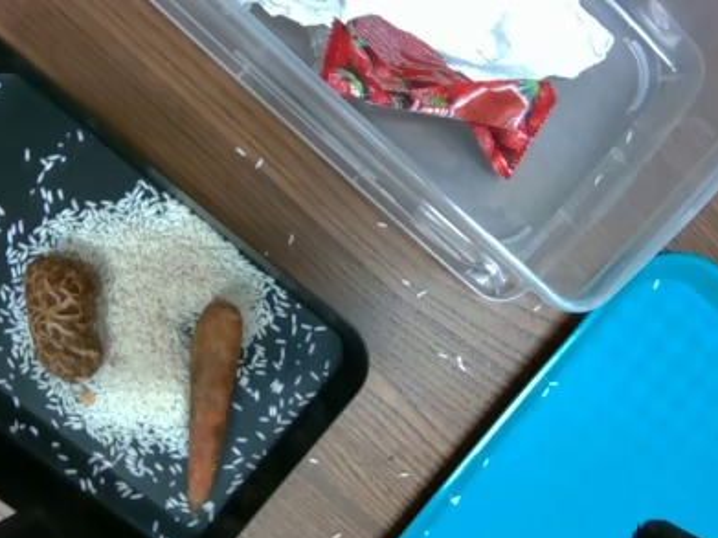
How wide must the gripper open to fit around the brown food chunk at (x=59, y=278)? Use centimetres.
~3.3 cm

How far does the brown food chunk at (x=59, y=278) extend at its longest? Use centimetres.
~6.7 cm

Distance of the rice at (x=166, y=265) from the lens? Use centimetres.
~33.4 cm

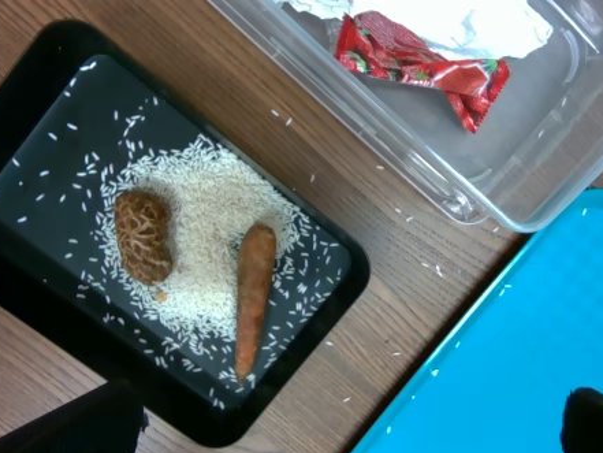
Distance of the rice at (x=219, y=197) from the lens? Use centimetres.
~33.4 cm

